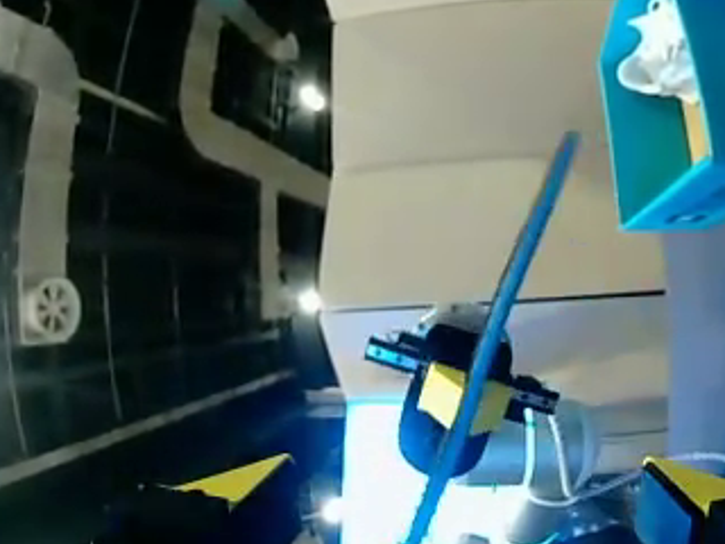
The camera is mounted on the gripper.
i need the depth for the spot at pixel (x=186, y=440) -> Depth: 448.9cm.
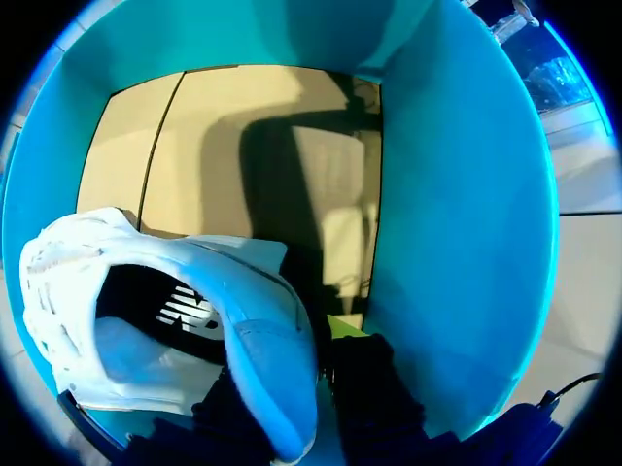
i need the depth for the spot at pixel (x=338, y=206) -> Depth: 15.6cm.
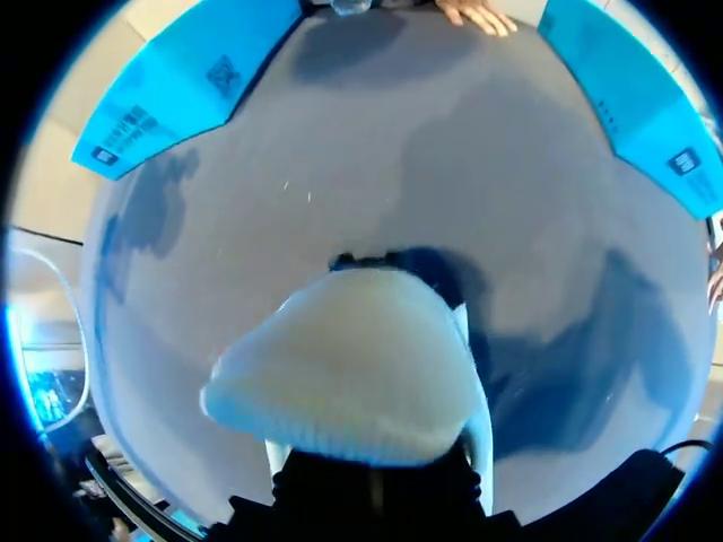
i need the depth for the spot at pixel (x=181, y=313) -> Depth: 15.5cm.
